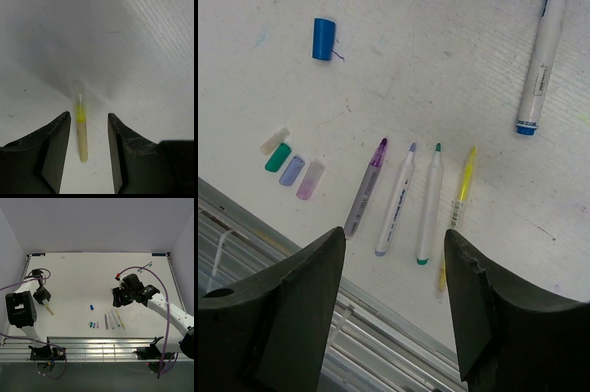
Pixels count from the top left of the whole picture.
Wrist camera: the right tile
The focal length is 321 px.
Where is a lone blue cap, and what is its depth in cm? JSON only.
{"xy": [323, 38], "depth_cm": 26.2}
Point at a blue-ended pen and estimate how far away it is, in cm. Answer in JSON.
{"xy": [538, 73], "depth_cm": 23.3}
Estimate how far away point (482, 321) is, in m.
0.078
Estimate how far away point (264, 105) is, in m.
0.307
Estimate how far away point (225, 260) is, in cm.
38.0
